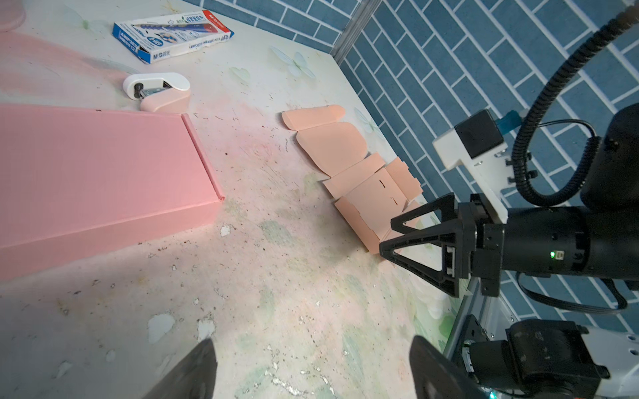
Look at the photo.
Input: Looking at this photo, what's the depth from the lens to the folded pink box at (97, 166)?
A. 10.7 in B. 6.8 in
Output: B
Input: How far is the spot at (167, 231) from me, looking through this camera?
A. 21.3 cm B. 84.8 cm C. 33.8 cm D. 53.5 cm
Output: A
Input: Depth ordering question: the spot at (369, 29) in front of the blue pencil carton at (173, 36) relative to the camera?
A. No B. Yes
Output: A
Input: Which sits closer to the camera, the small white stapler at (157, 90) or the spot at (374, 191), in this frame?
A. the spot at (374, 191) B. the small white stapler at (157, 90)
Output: B
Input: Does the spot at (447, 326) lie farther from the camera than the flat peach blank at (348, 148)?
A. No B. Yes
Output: A
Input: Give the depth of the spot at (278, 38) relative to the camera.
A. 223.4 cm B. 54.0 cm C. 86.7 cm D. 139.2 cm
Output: B
